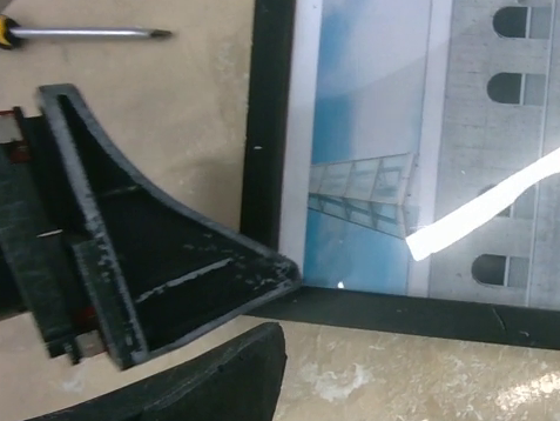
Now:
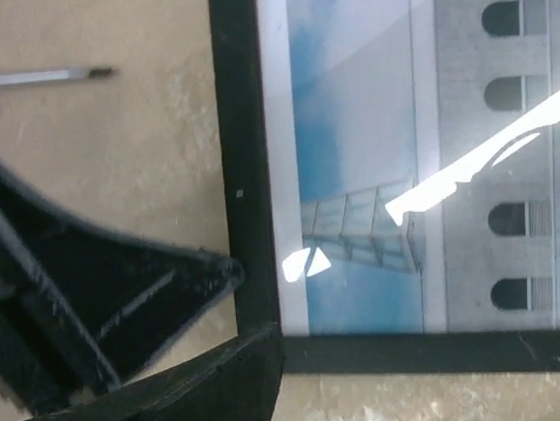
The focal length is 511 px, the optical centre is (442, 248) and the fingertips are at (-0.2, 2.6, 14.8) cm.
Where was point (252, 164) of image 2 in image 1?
[273, 125]
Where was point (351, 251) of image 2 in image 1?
[350, 212]
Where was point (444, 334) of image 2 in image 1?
[425, 299]
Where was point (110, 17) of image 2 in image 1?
out of view
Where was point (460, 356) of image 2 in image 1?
[438, 322]
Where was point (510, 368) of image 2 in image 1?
[485, 339]
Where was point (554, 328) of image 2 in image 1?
[526, 306]
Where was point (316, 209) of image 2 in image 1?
[324, 172]
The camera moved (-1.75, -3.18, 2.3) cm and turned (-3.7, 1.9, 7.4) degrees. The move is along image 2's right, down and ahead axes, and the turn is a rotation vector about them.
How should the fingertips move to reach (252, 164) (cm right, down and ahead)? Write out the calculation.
Match in image 1: (273, 125)
Lens distortion: small
With the camera's turn undone = (273, 125) rotated by (3.7, -1.9, -7.4) degrees = (234, 113)
Disparity in y = 113 - 164 = -51 px
Pixels from centre = 113 - 248 = -135 px
Depth = (focal length × move down - pixels from centre × move ahead) / disparity = (511 × (-3.18) - (-135) × 2.3) / (-51) = (-1624.98 - (-310.5)) / (-51) = -1314.48 / (-51) = 25.8 cm
Right of the camera = (x - centre x) × depth / focal length = (252 - 442) × 25.8 / 511 = -9.6 cm
Down from the camera = (y - centre y) × depth / focal length = (164 - 248) × 25.8 / 511 = -4.2 cm
From the fingertips = (right, down, depth) - fingertips = (-9.6, -4.2, 25.8) - (-0.2, 2.6, 14.8) = (-9.4, -6.8, 11.0) cm
Between the fingers? no
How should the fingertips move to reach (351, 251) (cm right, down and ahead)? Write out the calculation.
Match in image 1: (350, 212)
Lens distortion: small
With the camera's turn undone = (350, 212) rotated by (3.7, -1.9, -7.4) degrees = (326, 192)
Disparity in y = 192 - 251 = -59 px
Pixels from centre = 192 - 248 = -56 px
Depth = (focal length × move down - pixels from centre × move ahead) / disparity = (511 × (-3.18) - (-56) × 2.3) / (-59) = (-1624.98 - (-128.8)) / (-59) = -1496.18 / (-59) = 25.4 cm
Right of the camera = (x - centre x) × depth / focal length = (351 - 442) × 25.4 / 511 = -4.5 cm
Down from the camera = (y - centre y) × depth / focal length = (251 - 248) × 25.4 / 511 = 0.1 cm
From the fingertips = (right, down, depth) - fingertips = (-4.5, 0.1, 25.4) - (-0.2, 2.6, 14.8) = (-4.3, -2.5, 10.6) cm
Between the fingers? no
